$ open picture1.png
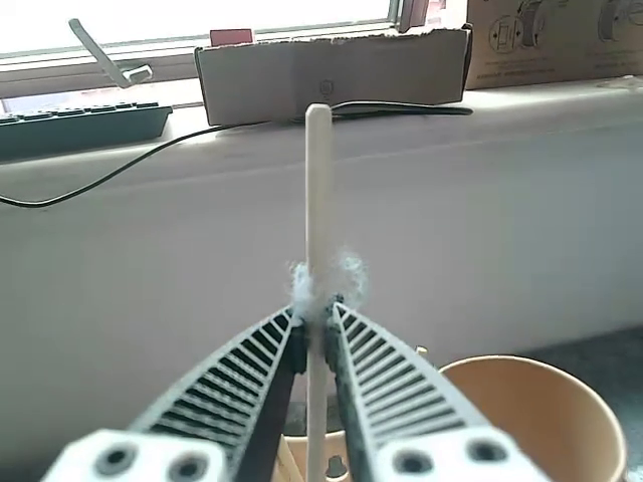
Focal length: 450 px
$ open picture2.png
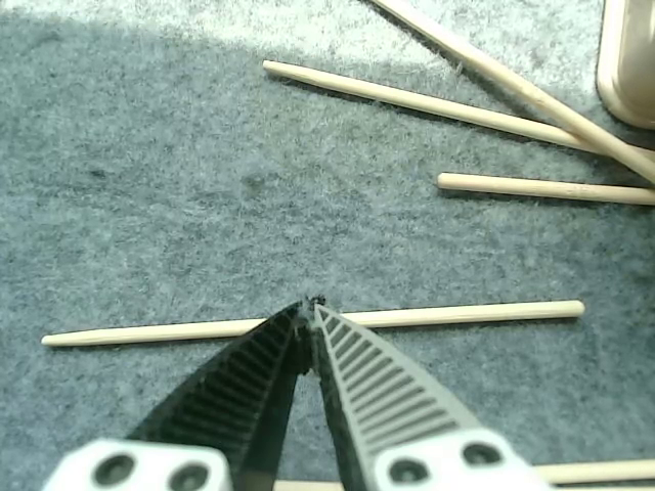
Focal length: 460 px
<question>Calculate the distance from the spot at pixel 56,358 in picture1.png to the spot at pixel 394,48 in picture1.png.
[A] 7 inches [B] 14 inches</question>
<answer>[B] 14 inches</answer>
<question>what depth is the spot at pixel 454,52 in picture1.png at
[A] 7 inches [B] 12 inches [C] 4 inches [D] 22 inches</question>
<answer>[B] 12 inches</answer>
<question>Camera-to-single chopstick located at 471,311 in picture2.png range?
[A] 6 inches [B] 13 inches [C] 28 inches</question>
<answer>[A] 6 inches</answer>
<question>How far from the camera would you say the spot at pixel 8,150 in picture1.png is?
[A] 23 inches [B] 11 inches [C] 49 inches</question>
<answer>[B] 11 inches</answer>
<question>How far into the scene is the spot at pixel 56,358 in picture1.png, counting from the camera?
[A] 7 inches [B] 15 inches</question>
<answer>[B] 15 inches</answer>
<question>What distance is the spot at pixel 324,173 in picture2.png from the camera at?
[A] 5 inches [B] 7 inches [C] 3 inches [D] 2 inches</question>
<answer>[B] 7 inches</answer>
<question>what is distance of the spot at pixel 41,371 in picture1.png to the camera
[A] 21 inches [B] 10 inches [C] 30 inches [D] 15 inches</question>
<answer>[D] 15 inches</answer>
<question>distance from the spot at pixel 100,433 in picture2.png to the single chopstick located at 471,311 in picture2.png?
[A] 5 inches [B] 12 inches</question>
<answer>[A] 5 inches</answer>
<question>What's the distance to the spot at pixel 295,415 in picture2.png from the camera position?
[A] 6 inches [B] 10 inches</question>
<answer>[A] 6 inches</answer>
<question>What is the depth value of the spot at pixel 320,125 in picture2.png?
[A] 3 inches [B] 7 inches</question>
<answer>[B] 7 inches</answer>
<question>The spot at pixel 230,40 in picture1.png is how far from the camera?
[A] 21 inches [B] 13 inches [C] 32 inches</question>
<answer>[B] 13 inches</answer>
